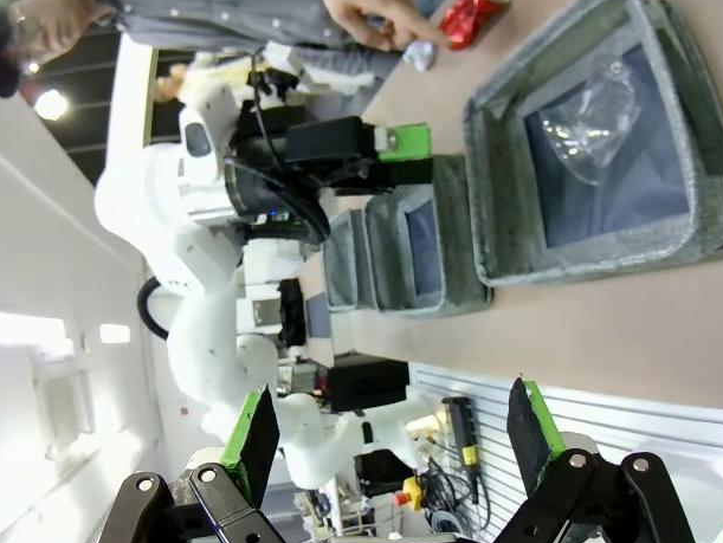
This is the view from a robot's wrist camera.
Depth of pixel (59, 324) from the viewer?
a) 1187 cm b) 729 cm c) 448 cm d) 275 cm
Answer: d
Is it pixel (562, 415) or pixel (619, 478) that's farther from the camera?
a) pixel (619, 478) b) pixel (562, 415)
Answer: b
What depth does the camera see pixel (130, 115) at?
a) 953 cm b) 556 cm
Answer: b
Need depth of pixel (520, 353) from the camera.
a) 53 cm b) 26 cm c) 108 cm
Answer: a
